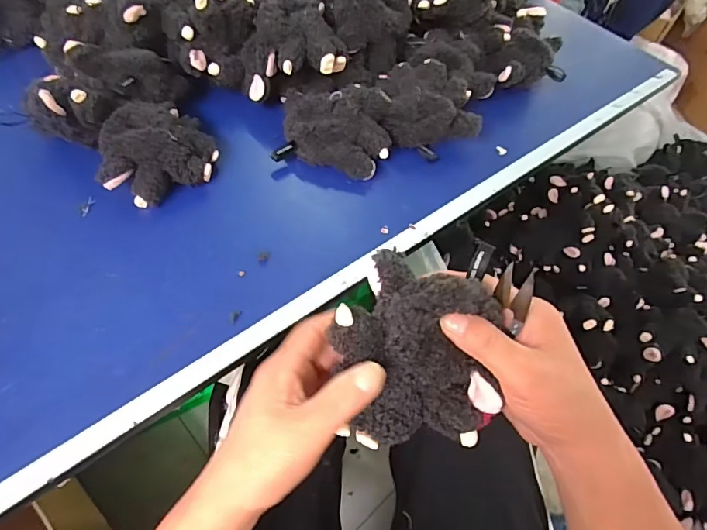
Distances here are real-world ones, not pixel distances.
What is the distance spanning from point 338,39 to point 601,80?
406 millimetres

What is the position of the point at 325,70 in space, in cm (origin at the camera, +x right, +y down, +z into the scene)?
(-3.3, -22.0, 52.3)

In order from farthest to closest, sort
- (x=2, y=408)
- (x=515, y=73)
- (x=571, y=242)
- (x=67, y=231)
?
(x=571, y=242), (x=515, y=73), (x=67, y=231), (x=2, y=408)

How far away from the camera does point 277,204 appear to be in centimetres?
49.8

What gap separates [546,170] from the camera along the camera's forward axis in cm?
111.7

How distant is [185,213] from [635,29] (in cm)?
116.4

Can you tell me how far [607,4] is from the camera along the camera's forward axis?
1.120 meters

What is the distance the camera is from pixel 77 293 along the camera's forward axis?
1.345 ft

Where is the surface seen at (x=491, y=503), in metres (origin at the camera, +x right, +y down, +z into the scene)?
(0.126, 0.220, 0.435)

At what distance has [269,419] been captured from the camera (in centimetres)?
27.1

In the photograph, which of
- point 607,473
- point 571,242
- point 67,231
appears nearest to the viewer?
point 607,473

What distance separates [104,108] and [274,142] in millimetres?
181

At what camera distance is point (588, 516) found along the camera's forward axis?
0.294 metres

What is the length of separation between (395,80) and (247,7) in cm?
19.3

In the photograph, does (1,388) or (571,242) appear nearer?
(1,388)

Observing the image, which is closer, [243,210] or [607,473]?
[607,473]

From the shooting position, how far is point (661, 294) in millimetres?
928

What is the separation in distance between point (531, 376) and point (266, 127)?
1.360ft

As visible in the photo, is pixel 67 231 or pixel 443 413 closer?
pixel 443 413

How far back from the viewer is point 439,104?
520 millimetres

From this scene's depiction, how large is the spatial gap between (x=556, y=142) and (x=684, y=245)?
0.627 m

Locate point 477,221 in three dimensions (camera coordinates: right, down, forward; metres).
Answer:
(0.277, -0.098, 1.065)

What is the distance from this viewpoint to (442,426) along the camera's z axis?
0.300m
